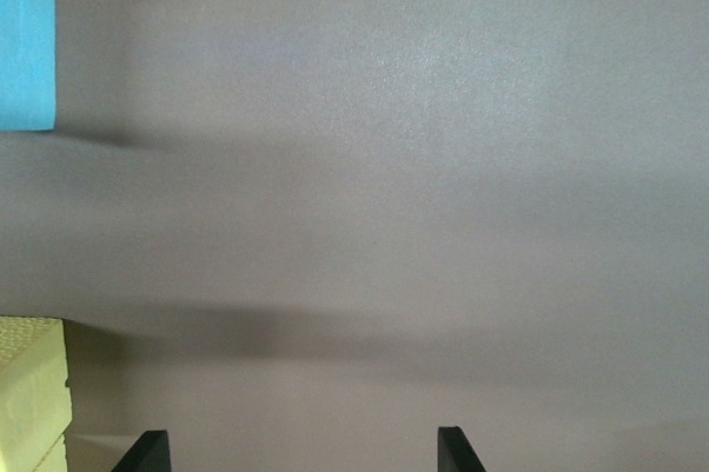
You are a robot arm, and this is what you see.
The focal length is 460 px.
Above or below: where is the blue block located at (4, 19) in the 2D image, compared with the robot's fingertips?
In the 2D image, the blue block located at (4, 19) is above the robot's fingertips.
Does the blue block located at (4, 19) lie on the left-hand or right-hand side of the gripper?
Compared with the jaws, the blue block located at (4, 19) is off to the left.
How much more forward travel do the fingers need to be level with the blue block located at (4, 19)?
The gripper's remaining advance to be level with the blue block located at (4, 19) is 0.7 inches.
